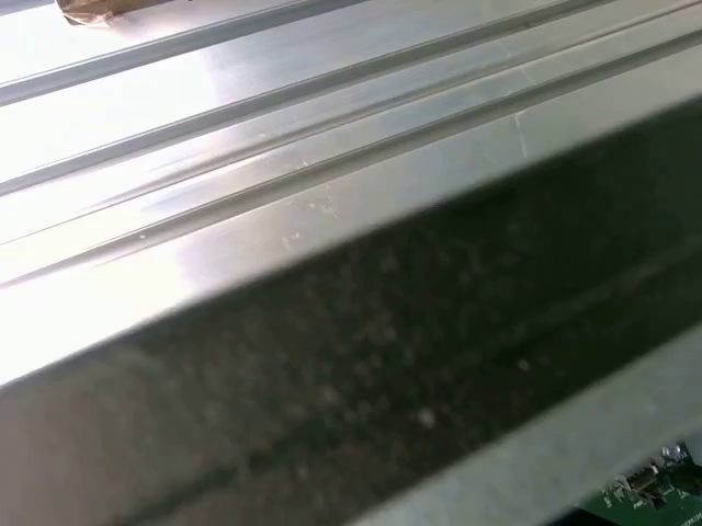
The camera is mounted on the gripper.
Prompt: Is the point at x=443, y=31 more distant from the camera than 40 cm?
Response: no

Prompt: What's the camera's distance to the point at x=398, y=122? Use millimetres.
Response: 213 mm

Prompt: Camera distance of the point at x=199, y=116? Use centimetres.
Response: 19.7 cm

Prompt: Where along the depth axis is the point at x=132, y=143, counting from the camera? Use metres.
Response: 0.191 m

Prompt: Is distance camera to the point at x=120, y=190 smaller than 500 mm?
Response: yes

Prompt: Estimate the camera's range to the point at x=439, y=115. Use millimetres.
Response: 217 mm

